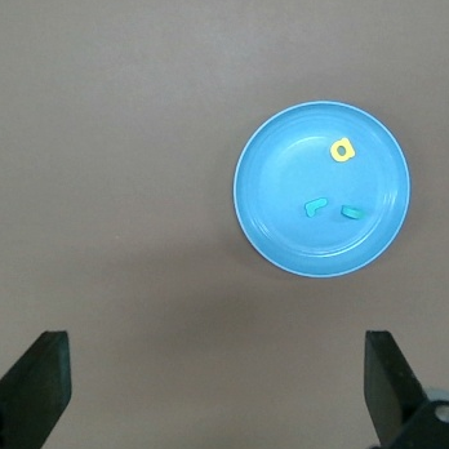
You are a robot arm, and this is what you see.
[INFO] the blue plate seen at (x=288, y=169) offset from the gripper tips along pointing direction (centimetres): 41
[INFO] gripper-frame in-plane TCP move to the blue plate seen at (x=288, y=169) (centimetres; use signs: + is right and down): (+5, -1)
